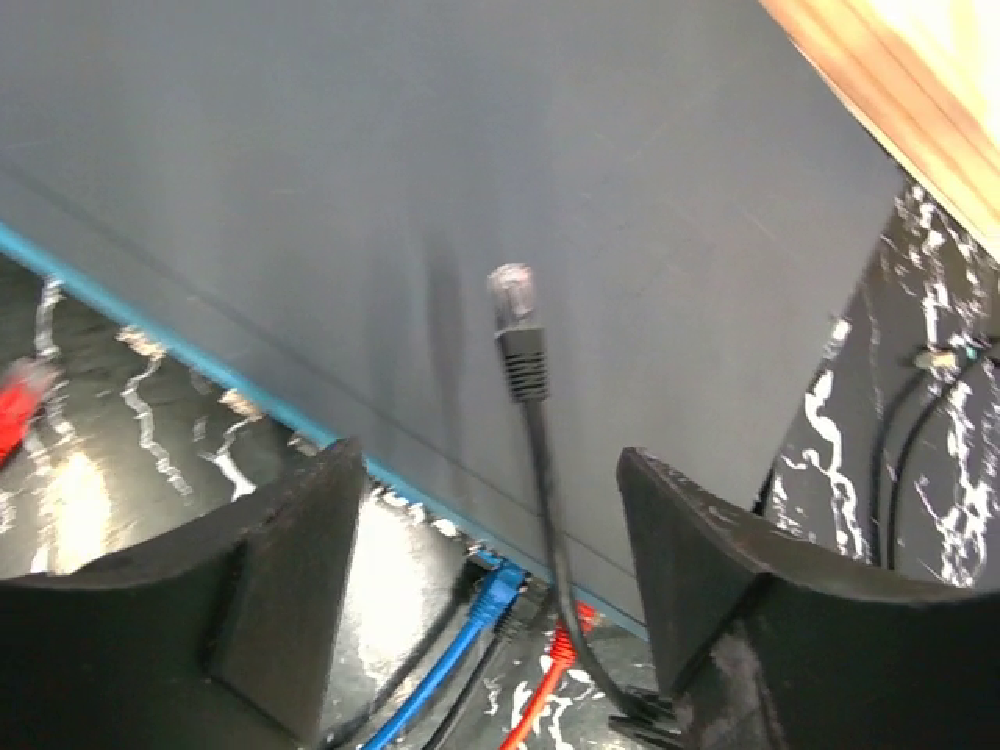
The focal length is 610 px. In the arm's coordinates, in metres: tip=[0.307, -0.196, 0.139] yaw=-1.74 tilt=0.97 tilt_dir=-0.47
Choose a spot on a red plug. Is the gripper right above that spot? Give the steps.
Red plug: at (28, 378)
Spot straight below the gripper: (404, 440)
Gap right in the image ~ -0.126 m
Gap up in the image ~ 0.020 m
Image right, in the arm's axes = (cos(yaw), sin(yaw)) = (cos(-1.74), sin(-1.74)) = (-0.168, -0.986)
Image up, in the arm's axes = (-sin(yaw), cos(yaw)) = (0.986, -0.168)
Move = gap right * image right + gap up * image up = -0.126 * (-0.168, -0.986) + 0.020 * (0.986, -0.168) = (0.041, 0.121) m
Target = tip + move = (0.307, -0.196) + (0.041, 0.121) = (0.348, -0.075) m
Distance to move = sqrt(0.041**2 + 0.121**2) = 0.128 m
Lined up (within 0.02 m)? 0.128 >= 0.02, so no
